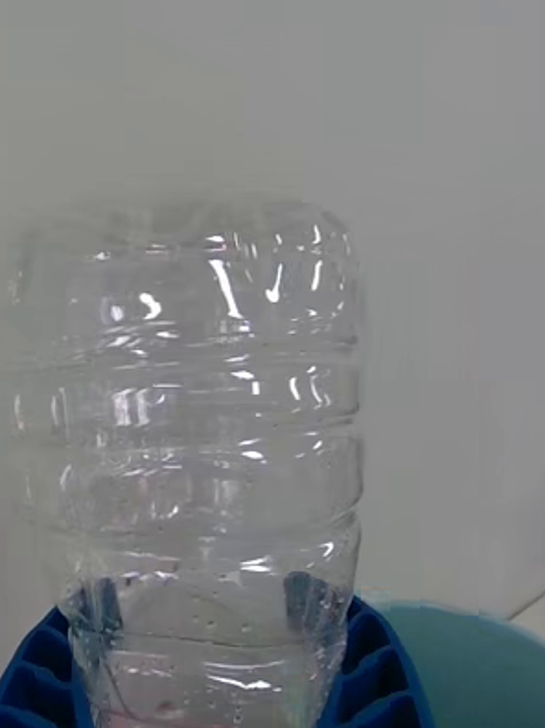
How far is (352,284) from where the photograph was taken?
1.151 ft

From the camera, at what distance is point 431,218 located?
38.5 cm

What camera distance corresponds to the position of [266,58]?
10.95 inches

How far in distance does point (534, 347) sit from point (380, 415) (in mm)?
173

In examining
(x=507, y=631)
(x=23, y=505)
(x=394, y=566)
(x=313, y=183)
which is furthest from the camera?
(x=394, y=566)

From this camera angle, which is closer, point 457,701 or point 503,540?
point 457,701

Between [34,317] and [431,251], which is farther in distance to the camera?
[431,251]

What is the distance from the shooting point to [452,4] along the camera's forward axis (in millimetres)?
343

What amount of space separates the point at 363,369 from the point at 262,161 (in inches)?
5.52

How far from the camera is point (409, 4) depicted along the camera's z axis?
324 mm

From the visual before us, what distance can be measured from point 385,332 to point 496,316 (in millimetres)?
116

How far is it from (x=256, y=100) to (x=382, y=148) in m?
0.082

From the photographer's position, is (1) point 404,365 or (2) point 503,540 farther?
(2) point 503,540

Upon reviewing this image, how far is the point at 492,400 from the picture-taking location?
1.711ft

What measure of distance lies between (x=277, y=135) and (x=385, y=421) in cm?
19.6

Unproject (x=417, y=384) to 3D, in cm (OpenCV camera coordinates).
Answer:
(8.5, 1.2, 43.9)

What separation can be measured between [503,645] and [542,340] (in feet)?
0.760

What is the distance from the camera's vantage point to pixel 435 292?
415 mm

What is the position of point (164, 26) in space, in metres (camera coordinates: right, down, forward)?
(-0.037, -0.114, 0.244)

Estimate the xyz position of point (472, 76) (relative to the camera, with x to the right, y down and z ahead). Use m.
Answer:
(0.099, -0.143, 0.373)

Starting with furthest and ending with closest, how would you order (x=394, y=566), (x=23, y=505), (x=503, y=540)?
(x=503, y=540) → (x=394, y=566) → (x=23, y=505)

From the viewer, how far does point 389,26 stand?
320 millimetres

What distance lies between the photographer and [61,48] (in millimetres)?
222
